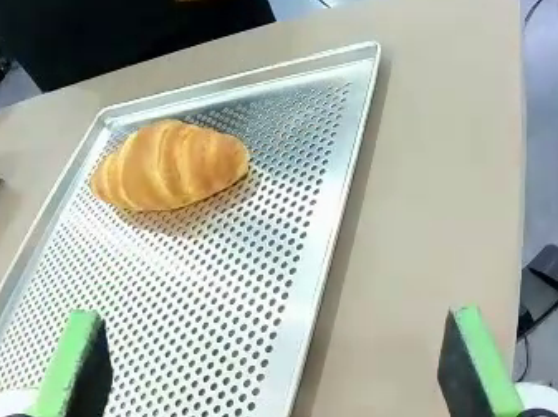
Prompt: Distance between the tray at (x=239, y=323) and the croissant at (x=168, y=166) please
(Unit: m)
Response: about 0.126 meters

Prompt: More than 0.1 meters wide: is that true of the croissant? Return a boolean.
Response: false

